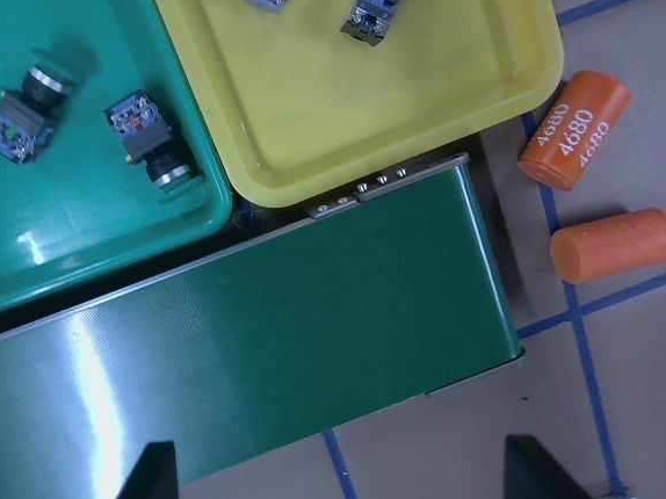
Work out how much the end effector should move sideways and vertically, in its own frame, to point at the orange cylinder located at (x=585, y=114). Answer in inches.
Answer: 7.8 right / 5.3 up
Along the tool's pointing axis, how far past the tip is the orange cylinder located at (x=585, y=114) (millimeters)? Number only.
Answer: 252
